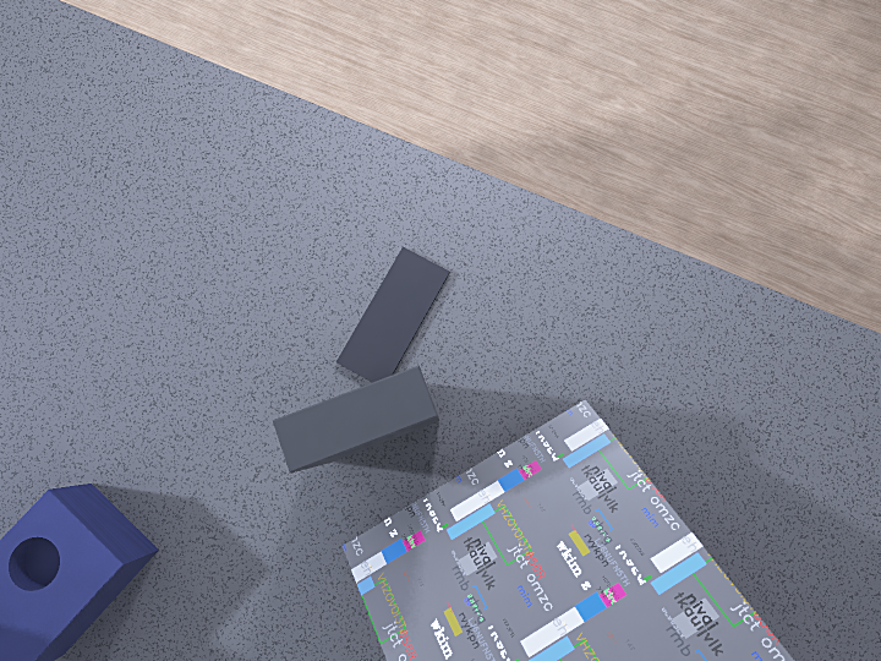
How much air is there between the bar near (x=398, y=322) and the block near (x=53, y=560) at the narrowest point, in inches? Approx. 6.0 inches.
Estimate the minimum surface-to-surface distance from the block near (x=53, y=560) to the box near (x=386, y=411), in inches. Approx. 4.5 inches.
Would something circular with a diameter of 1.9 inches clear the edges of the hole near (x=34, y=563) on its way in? No.
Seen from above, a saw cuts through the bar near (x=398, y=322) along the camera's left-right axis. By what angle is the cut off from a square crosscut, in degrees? Approx. 30 degrees.
